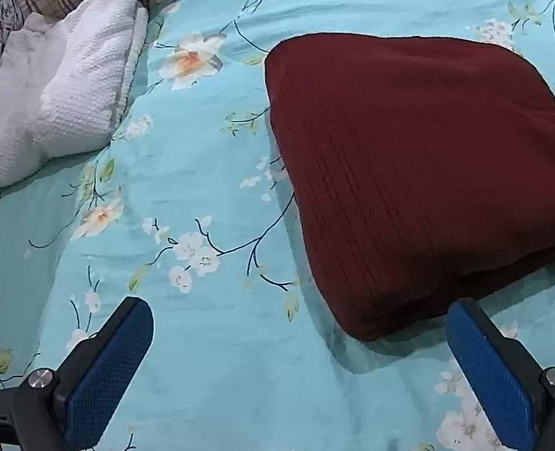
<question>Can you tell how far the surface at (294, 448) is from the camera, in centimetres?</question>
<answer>18.9 centimetres</answer>
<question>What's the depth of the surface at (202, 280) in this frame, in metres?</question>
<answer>0.274 metres</answer>
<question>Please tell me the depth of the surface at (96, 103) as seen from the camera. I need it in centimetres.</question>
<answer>40.6 centimetres</answer>
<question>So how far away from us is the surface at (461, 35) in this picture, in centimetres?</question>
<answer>35.5 centimetres</answer>
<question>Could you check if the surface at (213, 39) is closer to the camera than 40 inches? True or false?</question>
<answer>true</answer>
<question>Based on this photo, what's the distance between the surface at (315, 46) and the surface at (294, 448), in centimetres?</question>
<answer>30.5 centimetres</answer>
